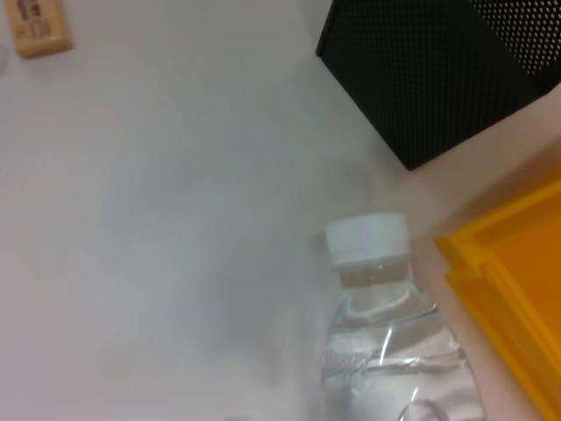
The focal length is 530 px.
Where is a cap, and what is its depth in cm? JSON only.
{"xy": [363, 239], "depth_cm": 19.3}
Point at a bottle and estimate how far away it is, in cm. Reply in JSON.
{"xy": [396, 366], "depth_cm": 20.2}
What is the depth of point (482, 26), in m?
0.144
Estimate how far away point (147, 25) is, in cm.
24.1
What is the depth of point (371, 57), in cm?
20.5
